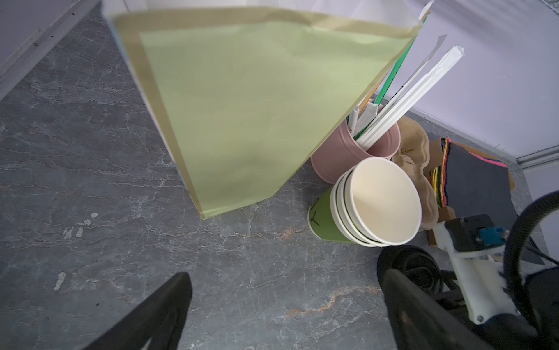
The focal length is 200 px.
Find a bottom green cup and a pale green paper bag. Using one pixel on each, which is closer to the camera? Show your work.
Bottom green cup: at (325, 230), depth ≈ 27.5 cm
Pale green paper bag: at (251, 79), depth ≈ 7.6 cm
Compare the depths: 7.6 < 27.5
Closer: pale green paper bag
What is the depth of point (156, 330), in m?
0.075
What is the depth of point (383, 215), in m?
0.241
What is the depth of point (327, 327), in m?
0.283
